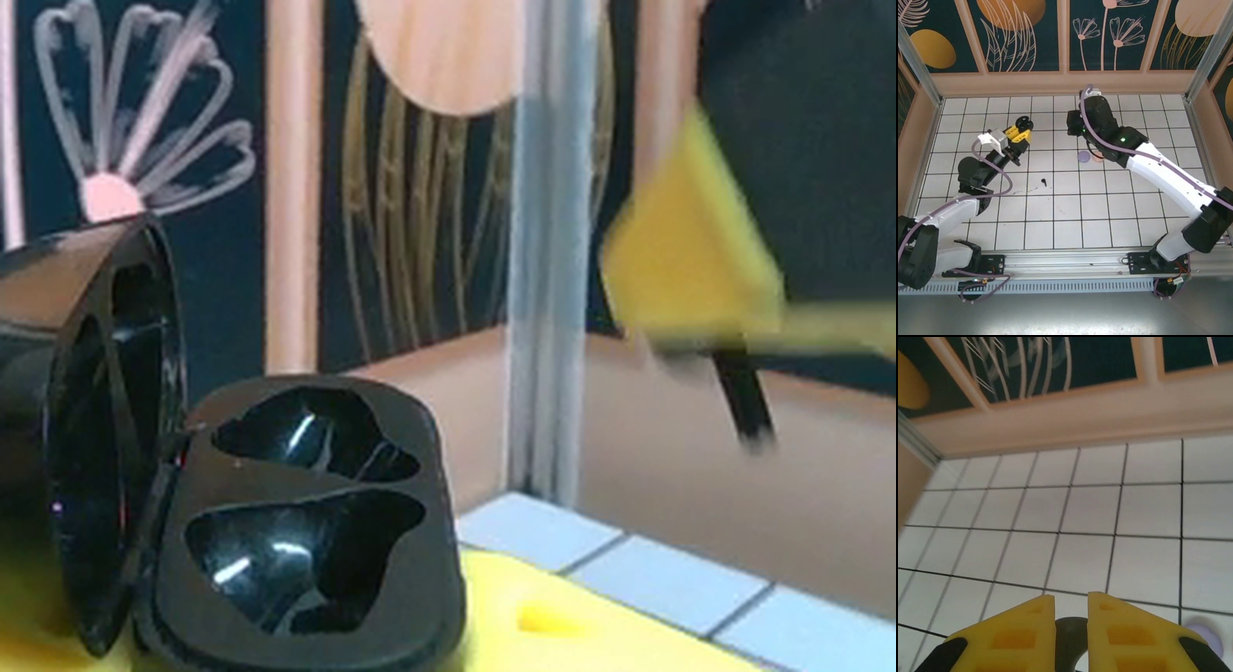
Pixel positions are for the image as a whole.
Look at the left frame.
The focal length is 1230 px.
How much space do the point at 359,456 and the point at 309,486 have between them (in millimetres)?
15

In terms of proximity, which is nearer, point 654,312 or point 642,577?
point 654,312

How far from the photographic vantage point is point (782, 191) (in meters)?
0.194

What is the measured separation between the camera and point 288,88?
72.1cm

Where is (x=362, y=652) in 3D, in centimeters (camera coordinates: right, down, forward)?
(-0.5, 1.7, 7.1)

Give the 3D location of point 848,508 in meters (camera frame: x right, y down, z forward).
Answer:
(0.255, 0.108, 0.856)

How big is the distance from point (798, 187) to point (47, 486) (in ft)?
0.491

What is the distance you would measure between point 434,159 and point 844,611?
14.71 inches

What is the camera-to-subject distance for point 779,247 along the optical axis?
0.194 m

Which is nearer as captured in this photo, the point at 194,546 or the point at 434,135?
the point at 194,546

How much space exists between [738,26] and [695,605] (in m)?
0.372

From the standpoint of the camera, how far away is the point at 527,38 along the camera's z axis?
90.0cm

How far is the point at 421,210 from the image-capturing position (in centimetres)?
84.4

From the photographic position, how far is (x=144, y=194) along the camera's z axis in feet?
2.134

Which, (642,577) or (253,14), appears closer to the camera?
(253,14)

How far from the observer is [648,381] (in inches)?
36.64

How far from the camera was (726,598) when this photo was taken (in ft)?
2.595
